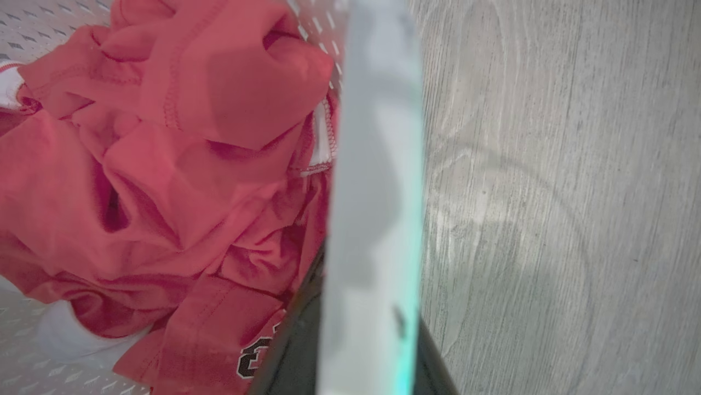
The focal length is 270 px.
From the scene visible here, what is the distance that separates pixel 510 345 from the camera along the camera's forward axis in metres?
0.203

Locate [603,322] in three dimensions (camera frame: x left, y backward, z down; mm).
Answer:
(-194, -196, 97)

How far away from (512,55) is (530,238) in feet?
0.436

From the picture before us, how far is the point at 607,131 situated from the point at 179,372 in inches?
12.44

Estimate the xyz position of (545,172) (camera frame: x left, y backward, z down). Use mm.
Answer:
(-142, -193, -16)

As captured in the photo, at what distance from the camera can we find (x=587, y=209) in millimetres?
192

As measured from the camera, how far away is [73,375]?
0.511 feet

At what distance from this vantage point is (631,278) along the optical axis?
19.2 centimetres

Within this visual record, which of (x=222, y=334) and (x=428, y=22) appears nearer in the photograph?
(x=222, y=334)

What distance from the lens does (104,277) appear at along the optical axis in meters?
0.151

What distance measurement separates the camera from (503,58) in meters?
0.190

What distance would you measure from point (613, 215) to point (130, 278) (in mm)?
330

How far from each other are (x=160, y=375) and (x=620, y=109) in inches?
13.51

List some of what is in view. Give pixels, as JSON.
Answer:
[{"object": "handle", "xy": [378, 165]}]

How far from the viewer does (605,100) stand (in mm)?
186

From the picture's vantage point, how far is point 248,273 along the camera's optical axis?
163mm

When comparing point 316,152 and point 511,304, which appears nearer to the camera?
point 316,152
